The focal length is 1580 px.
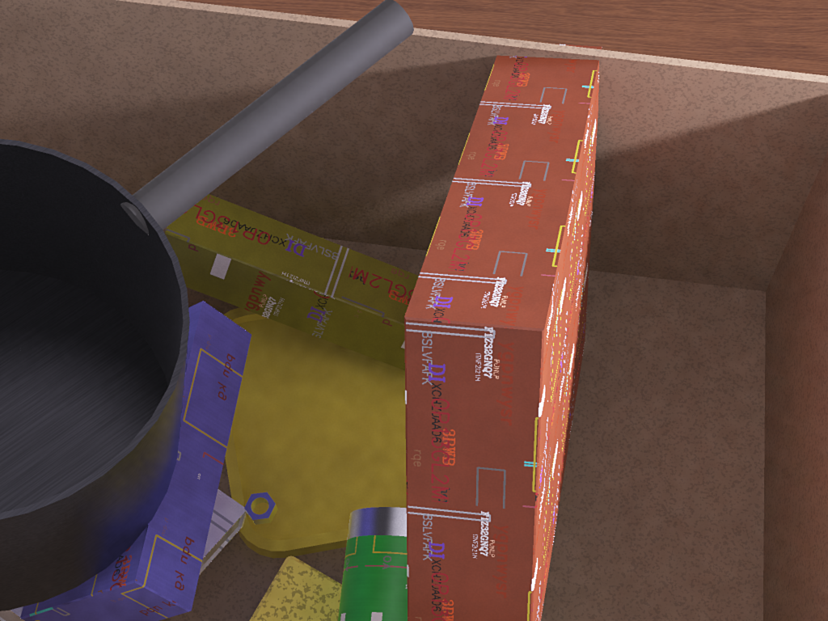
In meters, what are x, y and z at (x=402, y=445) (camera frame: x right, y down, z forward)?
(-0.007, 0.083, 0.979)

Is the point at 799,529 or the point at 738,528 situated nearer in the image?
the point at 799,529

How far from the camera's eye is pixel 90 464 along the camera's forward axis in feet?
2.618

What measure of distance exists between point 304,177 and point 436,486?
37.3 cm

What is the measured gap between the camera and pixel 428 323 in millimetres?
631

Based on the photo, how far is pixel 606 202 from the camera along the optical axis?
984mm

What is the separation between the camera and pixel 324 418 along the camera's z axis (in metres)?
0.987

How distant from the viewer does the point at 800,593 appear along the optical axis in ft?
2.784

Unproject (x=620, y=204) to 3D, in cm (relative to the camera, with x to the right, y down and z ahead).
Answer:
(12.9, -6.6, 98.4)

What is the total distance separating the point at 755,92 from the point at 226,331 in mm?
322

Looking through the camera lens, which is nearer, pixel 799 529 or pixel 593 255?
pixel 799 529

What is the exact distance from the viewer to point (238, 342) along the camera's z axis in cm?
88.1

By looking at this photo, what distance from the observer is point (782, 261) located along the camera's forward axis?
3.299 ft

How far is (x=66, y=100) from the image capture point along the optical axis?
3.149 ft

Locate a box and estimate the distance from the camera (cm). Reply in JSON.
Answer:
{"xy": [293, 277], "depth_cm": 95.2}

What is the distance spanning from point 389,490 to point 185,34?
29.8cm

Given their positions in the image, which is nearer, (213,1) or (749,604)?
(749,604)

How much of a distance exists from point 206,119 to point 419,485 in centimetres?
36.7
